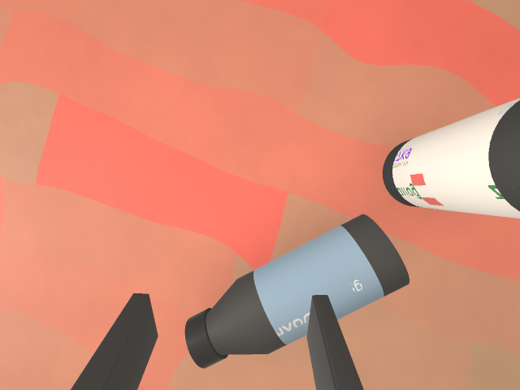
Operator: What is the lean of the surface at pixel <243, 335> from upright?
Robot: About 69°.
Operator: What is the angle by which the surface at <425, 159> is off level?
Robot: About 90°.
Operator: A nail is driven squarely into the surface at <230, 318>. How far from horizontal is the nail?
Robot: About 54°.
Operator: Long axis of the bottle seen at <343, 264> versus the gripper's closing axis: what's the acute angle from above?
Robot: About 29°.
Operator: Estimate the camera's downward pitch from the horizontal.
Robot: About 87°.
